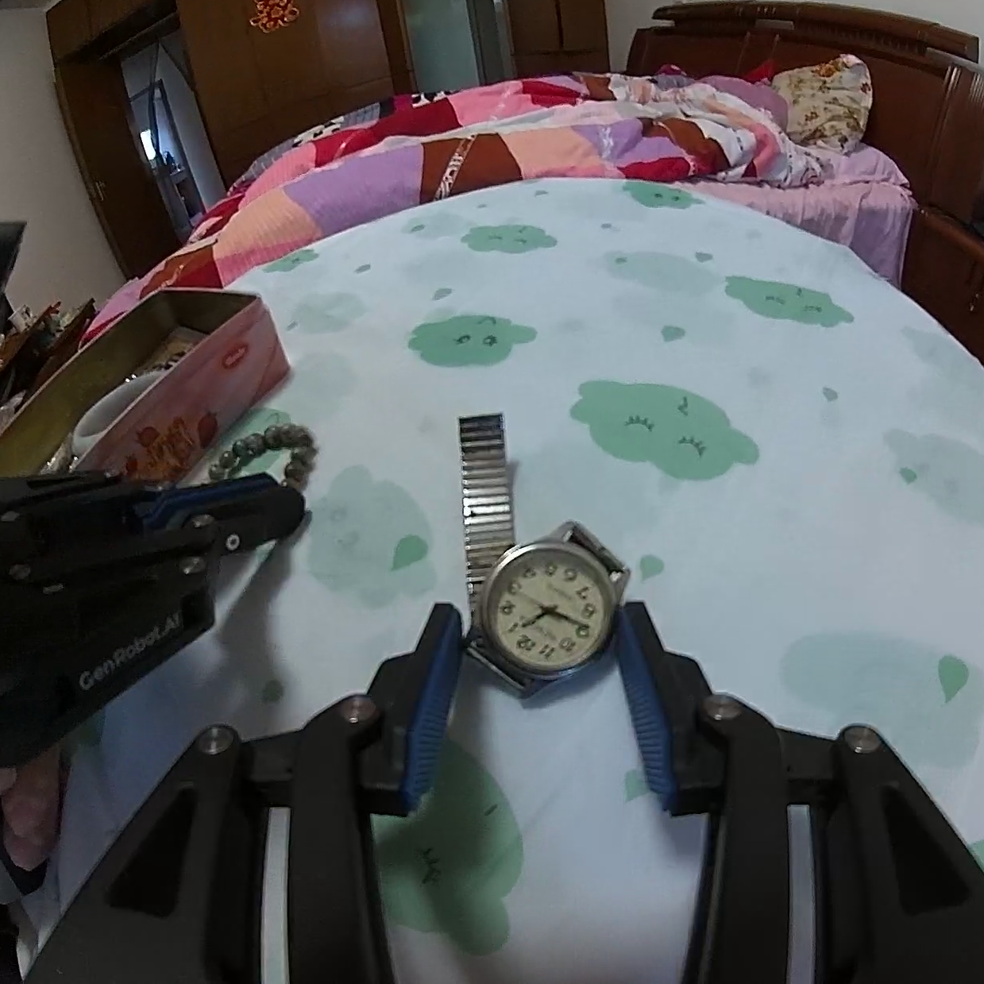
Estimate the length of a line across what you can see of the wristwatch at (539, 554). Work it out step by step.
Real span ≈ 4.1 cm
Edge pixels: (466, 557), (610, 552)
Apparent span = √((610 − 466)² + (557 − 552)²) = 144 px
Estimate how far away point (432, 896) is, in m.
0.084
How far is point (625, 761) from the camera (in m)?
0.104
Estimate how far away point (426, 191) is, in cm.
69.6
